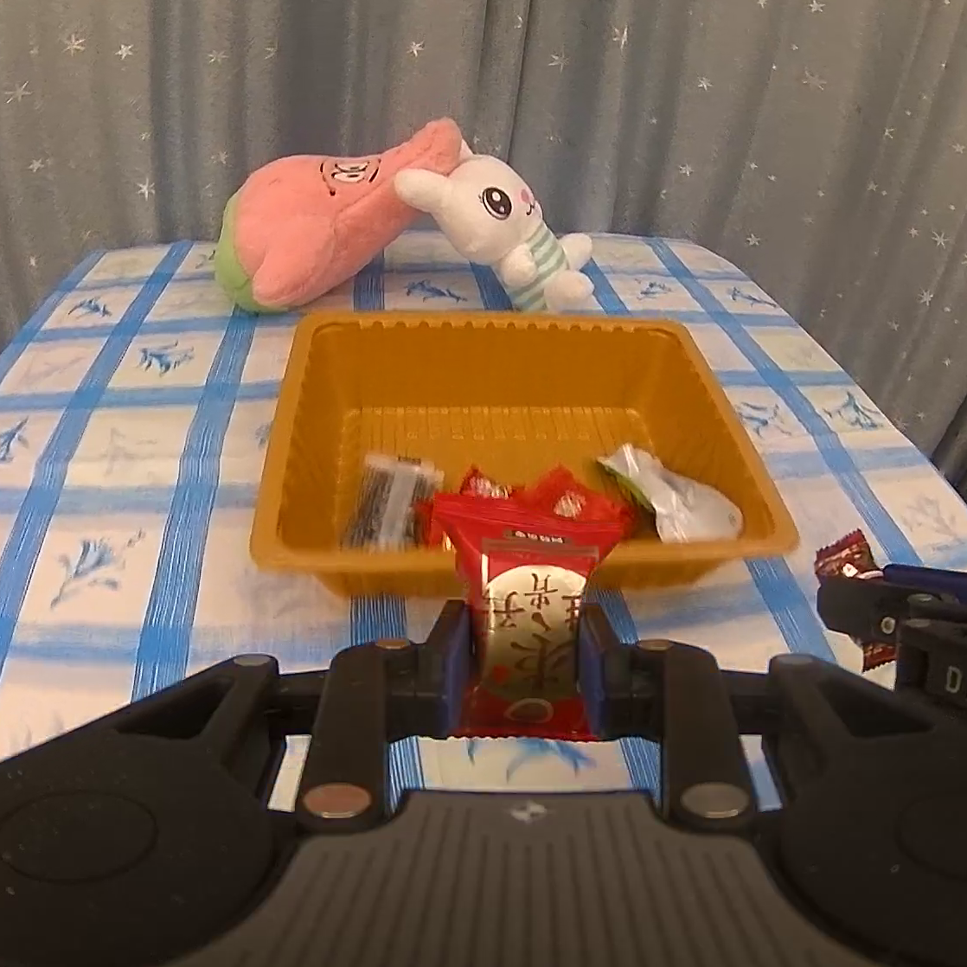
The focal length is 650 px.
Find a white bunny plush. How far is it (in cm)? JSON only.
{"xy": [483, 206], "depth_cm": 48.9}
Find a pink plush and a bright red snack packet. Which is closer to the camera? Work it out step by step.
Pink plush: pixel (306, 221), depth ≈ 47.7 cm
Bright red snack packet: pixel (527, 566), depth ≈ 14.7 cm
Comparison: 14.7 < 47.7
Closer to the camera: bright red snack packet
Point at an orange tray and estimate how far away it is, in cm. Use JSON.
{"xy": [512, 397], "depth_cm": 45.4}
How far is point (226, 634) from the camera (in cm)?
29.7
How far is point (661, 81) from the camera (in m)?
0.715
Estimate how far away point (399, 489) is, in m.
0.360
